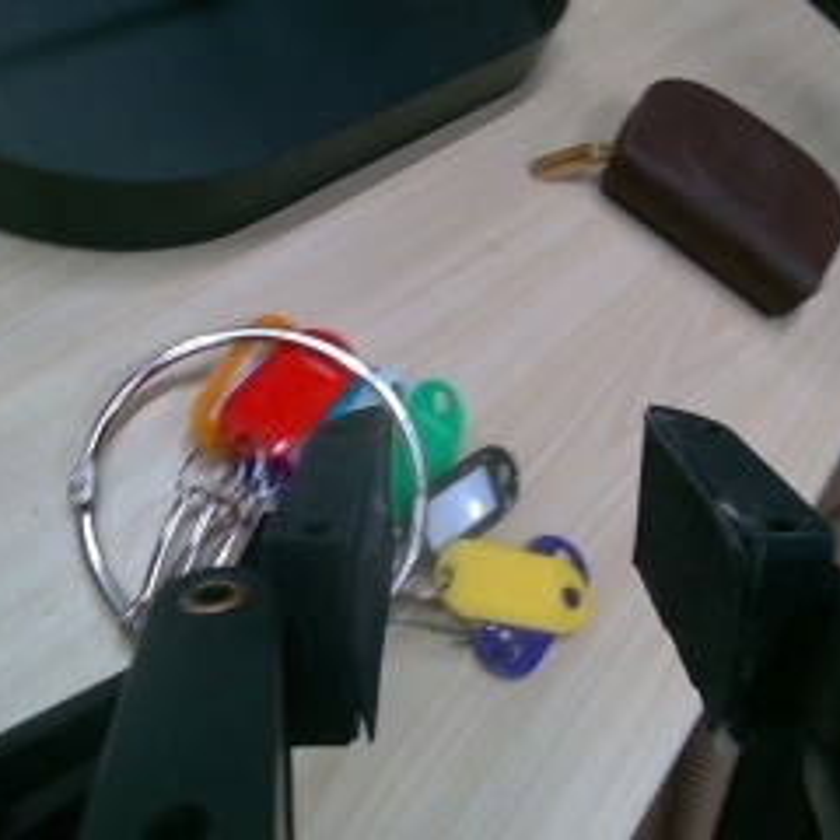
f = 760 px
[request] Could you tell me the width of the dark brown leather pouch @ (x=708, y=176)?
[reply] 10.2 cm.
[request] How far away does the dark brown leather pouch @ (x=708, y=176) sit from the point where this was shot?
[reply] 30.6 cm.
